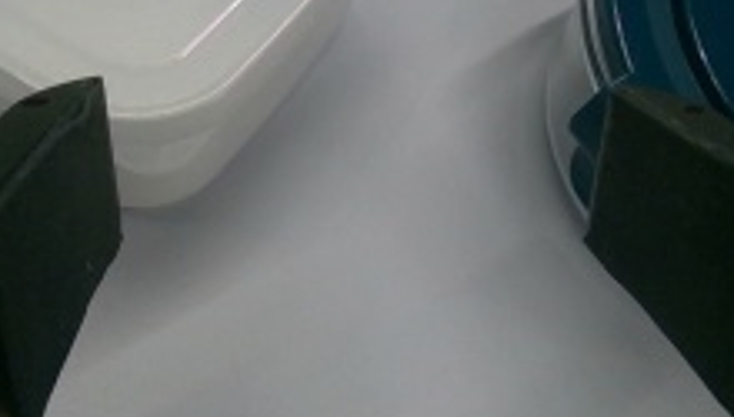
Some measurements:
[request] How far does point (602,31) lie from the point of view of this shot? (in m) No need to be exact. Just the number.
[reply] 0.17
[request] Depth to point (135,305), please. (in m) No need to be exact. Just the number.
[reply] 0.19
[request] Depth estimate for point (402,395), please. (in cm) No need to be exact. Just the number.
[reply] 20
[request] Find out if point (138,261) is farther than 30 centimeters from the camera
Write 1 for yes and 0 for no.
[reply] 0
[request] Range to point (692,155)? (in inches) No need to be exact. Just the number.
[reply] 4
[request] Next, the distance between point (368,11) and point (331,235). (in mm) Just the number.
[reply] 81
